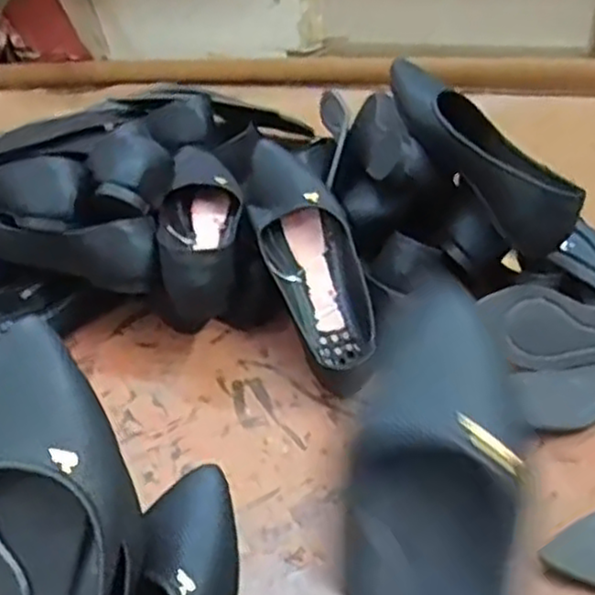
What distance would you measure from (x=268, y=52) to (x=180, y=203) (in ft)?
1.855

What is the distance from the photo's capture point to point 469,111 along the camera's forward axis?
726 mm

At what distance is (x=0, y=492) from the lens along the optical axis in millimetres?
379

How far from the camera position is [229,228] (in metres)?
0.781

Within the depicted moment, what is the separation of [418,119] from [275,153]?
0.145 m

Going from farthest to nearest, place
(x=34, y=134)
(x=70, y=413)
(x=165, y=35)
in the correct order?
(x=165, y=35) > (x=34, y=134) > (x=70, y=413)

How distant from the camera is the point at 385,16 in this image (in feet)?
3.876

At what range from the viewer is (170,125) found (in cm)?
96.6

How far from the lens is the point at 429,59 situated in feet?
4.052

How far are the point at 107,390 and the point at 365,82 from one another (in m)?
0.737

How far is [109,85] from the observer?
1300mm

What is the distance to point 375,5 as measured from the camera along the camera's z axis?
3.845ft

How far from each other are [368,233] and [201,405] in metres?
0.249

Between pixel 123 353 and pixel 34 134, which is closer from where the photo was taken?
pixel 123 353

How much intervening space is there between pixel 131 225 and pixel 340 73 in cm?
66.3

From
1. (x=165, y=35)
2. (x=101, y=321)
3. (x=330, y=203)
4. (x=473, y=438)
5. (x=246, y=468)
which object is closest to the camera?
(x=473, y=438)

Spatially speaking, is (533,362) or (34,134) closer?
(533,362)

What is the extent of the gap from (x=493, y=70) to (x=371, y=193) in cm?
56.0

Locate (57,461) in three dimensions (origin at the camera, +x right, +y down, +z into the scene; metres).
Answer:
(-0.120, 0.082, 0.358)

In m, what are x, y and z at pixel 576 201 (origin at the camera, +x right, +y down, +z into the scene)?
(0.258, -0.088, 0.670)

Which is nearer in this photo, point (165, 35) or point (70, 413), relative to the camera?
point (70, 413)

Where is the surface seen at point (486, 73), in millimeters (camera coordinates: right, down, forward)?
(319, -377, 1231)

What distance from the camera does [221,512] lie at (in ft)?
1.444
